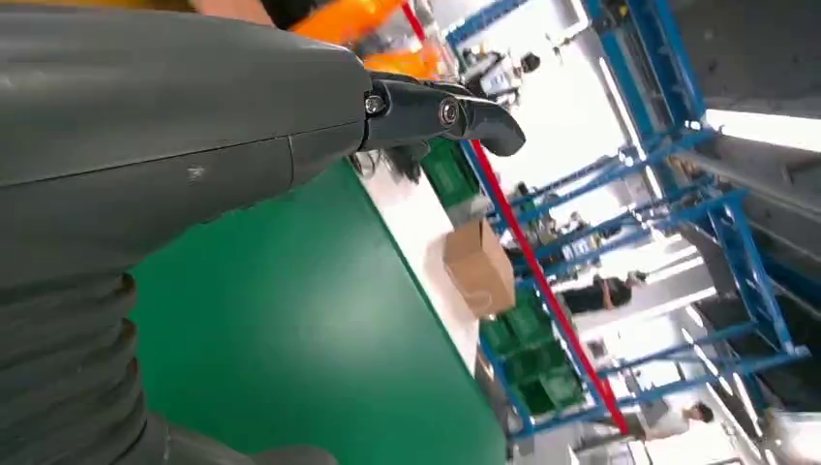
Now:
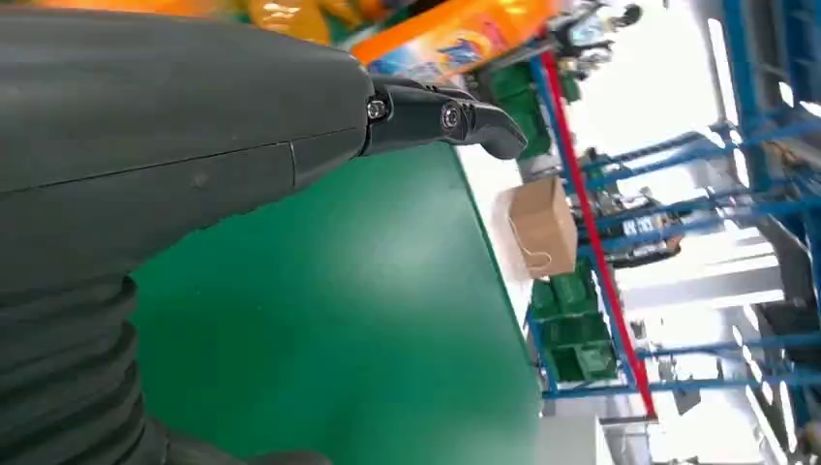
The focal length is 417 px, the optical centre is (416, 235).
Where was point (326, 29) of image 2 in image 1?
hidden
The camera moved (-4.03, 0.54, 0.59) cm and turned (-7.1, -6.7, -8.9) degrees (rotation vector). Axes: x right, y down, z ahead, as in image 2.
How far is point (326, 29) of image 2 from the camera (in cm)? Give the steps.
Same point in image 1: hidden, so can't triangulate
Depth by eye ≈ 49.7 cm
